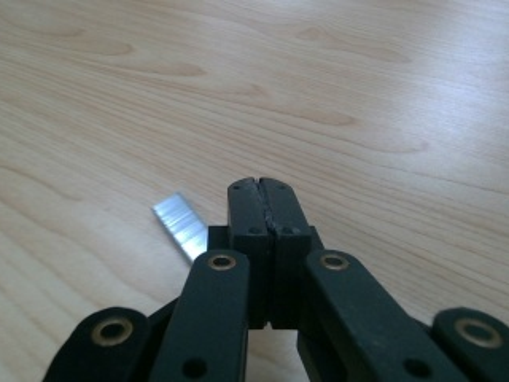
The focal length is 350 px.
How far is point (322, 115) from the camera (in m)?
0.166
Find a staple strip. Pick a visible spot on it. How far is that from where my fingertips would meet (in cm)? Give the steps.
Where the fingertips would meet: pixel (257, 211), depth ≈ 11.2 cm
Staple strip: pixel (182, 225), depth ≈ 13.4 cm
Ahead = object depth − fingertip depth = 13.4 − 11.2 = 2.2 cm
Right of the fingertips ≈ -2.7 cm
Down from the fingertips ≈ 0.7 cm
Straight-line distance = √(ahead² + right² + down²) = √(2.2² + (-2.7)² + 0.7²) = 3.6 cm
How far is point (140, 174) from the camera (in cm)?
15.2
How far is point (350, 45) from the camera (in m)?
0.196
